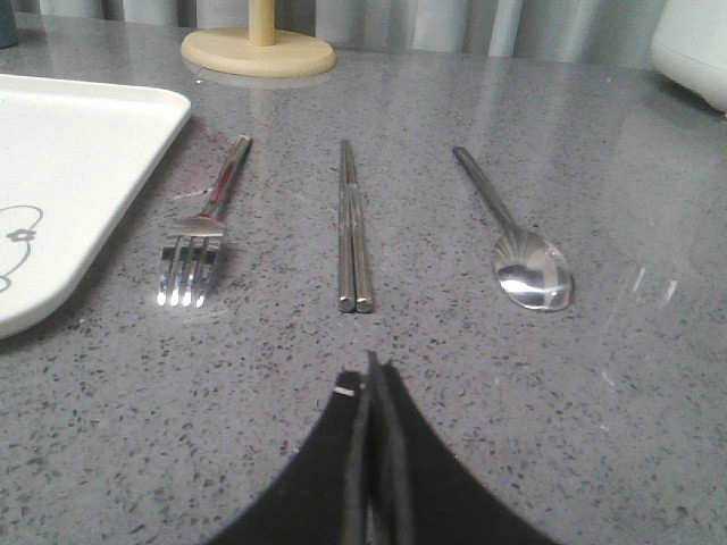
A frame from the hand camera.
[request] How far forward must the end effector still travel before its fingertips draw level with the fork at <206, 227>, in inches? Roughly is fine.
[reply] about 6in
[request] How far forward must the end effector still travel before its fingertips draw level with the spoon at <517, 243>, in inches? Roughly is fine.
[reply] about 7in
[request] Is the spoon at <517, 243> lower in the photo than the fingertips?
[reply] no
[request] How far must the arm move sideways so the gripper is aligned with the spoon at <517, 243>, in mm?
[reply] right: 77mm
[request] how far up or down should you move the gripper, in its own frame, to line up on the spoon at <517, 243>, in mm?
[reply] down: 23mm
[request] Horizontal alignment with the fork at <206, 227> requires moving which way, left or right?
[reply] left
